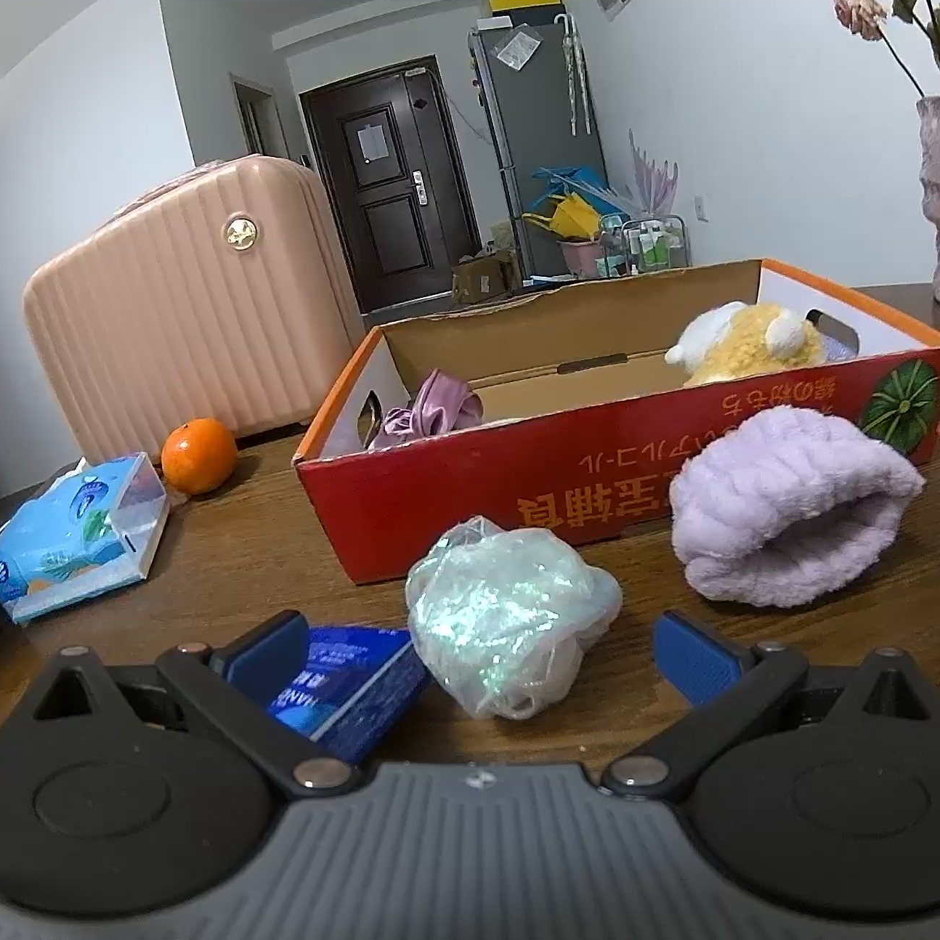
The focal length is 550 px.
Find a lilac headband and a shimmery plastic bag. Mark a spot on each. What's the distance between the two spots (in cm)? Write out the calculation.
Lilac headband: at (444, 407), depth: about 28.6 cm
Shimmery plastic bag: at (508, 610), depth: about 15.4 cm
Offset in the image plane: about 8.2 cm
Depth offset = 28.6 - 15.4 = 13.2 cm
Distance = sqrt(offset in the image plane^2 + depth offset^2) = sqrt(8.2^2 + 13.2^2) = 15.5 cm
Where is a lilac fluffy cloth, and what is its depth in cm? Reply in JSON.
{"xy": [783, 511], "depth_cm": 16.0}
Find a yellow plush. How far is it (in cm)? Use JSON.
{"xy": [734, 341], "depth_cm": 23.6}
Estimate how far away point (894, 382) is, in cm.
19.8
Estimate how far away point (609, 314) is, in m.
0.406
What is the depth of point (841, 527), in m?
0.174
